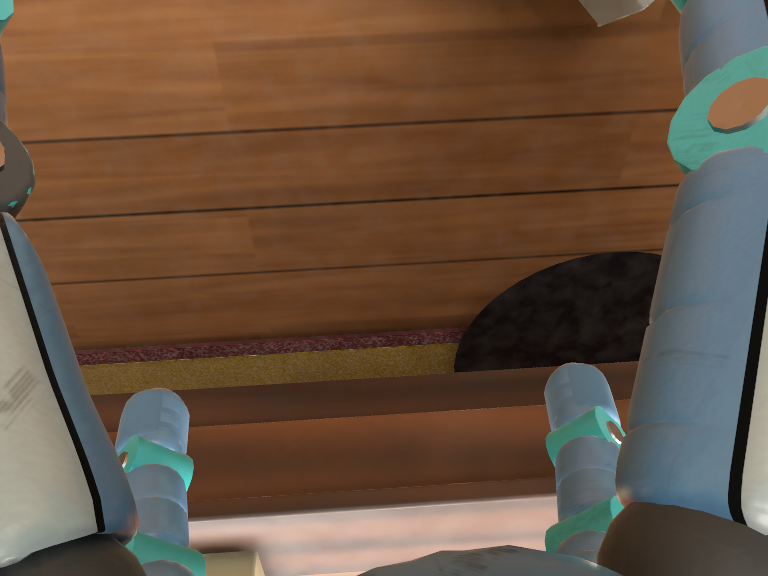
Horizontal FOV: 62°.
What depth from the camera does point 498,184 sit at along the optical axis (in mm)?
1080

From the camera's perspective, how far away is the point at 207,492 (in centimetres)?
30.7

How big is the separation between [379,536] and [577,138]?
2.870ft

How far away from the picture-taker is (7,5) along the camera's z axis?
7.7 centimetres

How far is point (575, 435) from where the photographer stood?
5.54 inches

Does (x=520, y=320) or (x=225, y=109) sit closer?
(x=225, y=109)

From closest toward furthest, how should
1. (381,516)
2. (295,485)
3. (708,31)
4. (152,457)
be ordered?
(708,31)
(152,457)
(381,516)
(295,485)

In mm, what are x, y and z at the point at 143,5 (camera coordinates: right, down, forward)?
(-320, -376, 858)

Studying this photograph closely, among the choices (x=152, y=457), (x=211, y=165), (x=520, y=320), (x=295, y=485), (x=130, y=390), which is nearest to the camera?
(x=152, y=457)

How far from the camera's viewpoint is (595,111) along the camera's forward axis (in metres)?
1.002

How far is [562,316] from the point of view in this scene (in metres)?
1.213

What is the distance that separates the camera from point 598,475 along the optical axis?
0.126 metres

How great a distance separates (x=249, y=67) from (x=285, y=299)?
45.2cm

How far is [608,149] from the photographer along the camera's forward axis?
1.048m

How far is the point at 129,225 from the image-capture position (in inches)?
42.92

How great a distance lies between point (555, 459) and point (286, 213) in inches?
38.83

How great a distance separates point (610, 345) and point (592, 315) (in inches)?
4.01

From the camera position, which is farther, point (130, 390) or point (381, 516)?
point (130, 390)

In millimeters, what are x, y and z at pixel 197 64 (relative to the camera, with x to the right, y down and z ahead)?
(-265, -317, 915)

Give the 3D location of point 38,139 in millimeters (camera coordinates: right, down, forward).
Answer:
(-523, -225, 977)

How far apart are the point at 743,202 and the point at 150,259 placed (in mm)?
1174

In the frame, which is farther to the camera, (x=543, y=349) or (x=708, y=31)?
(x=543, y=349)
